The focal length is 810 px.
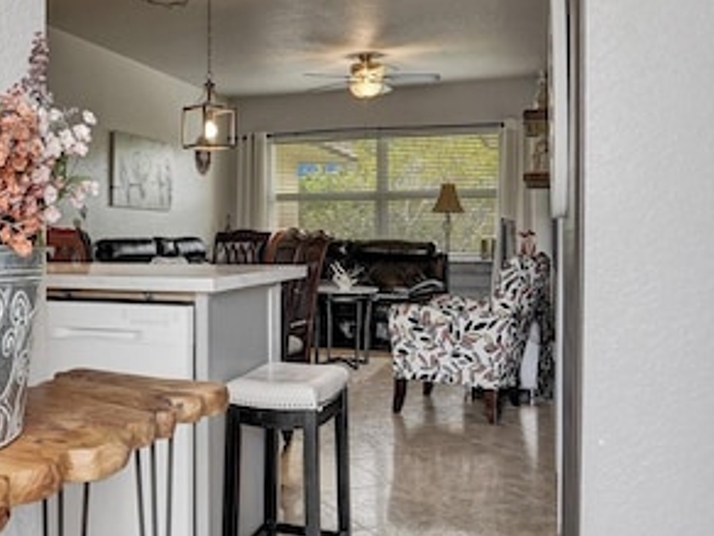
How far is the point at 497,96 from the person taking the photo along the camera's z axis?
28.6 feet

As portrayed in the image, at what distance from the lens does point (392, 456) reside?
4176mm

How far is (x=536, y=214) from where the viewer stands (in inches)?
330

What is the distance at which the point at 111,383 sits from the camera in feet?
4.04

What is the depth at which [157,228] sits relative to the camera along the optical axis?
7782mm

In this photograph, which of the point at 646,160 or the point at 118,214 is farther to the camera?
the point at 118,214

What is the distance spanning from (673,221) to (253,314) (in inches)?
53.2

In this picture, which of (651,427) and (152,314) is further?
(152,314)

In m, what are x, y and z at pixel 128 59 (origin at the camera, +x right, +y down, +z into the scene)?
(-2.12, -1.93, 7.19)

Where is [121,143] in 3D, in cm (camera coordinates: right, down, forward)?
(-211, -112, 696)

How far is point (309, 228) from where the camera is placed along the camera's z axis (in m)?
9.50

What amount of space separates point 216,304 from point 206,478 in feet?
1.63

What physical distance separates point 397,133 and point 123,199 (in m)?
3.37

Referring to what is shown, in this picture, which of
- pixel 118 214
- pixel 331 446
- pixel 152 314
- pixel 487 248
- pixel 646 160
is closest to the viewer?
pixel 646 160

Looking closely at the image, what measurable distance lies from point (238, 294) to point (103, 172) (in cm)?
465

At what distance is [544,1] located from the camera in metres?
5.70

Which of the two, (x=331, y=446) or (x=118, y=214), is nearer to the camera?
(x=331, y=446)

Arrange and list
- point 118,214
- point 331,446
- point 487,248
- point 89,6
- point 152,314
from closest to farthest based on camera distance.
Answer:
point 152,314, point 331,446, point 89,6, point 118,214, point 487,248

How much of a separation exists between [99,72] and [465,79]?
3793mm

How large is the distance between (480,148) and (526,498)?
5842 millimetres

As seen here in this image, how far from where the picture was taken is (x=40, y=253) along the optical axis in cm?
96

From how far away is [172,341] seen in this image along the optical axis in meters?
2.23

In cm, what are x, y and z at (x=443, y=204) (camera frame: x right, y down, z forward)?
(84, -67, 864)
